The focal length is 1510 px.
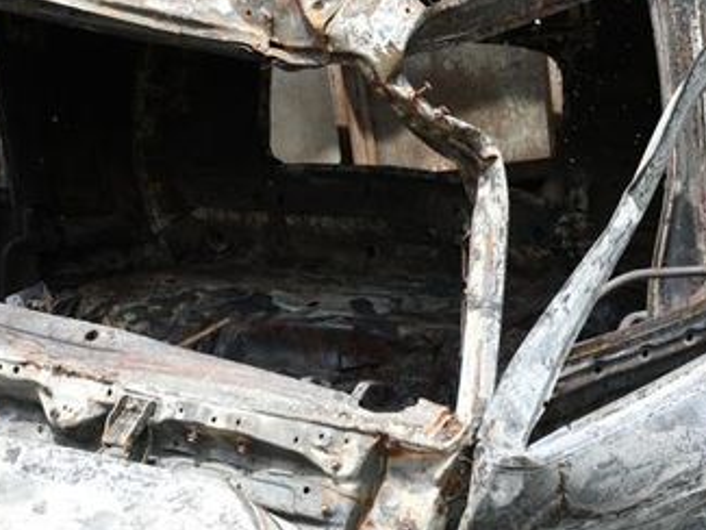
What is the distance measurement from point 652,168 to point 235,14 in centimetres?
83

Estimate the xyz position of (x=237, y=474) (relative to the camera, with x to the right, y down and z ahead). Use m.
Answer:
(-0.20, 0.38, 2.73)

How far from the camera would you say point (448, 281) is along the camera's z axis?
4647mm

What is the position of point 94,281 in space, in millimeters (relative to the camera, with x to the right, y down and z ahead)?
(-812, 54, 4889)

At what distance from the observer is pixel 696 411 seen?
293 cm

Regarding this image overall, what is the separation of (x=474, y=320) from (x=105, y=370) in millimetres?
731

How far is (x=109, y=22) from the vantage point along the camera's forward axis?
2958mm

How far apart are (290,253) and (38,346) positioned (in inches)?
75.3

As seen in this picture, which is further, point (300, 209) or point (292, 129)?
point (292, 129)

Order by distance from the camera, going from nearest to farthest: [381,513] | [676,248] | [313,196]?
[381,513] → [676,248] → [313,196]

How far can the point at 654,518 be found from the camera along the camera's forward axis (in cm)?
290

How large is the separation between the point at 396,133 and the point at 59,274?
1493mm

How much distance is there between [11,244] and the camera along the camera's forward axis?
4.76 meters

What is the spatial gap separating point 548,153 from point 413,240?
809 millimetres

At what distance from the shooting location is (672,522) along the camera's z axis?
2935 mm

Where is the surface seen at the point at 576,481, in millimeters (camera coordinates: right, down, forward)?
(408, 394, 2722)

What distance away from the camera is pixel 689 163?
11.3ft

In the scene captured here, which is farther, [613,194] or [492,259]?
[613,194]

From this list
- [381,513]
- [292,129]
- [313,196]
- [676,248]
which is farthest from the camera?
[292,129]

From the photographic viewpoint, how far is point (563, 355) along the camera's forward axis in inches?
107

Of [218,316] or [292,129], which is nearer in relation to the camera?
[218,316]

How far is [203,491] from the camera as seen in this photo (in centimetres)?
263

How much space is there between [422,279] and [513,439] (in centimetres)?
205
